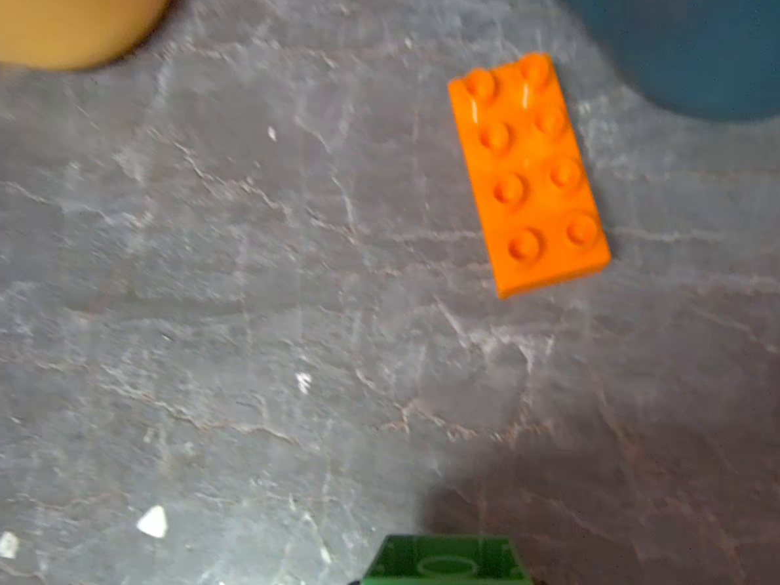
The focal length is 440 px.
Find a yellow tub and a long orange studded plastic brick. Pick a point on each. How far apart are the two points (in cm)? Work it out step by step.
Yellow tub: pixel (37, 21), depth ≈ 13.1 cm
Long orange studded plastic brick: pixel (535, 199), depth ≈ 12.6 cm
Offset across the image ≈ 15.6 cm
Depth offset = 13.1 − 12.6 = 0.5 cm
Straight-line distance = √(offset across the image² + depth offset²) = √(15.6² + 0.5²) = 15.6 cm
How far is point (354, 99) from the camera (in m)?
0.148
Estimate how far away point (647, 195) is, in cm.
13.3
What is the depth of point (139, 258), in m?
0.147
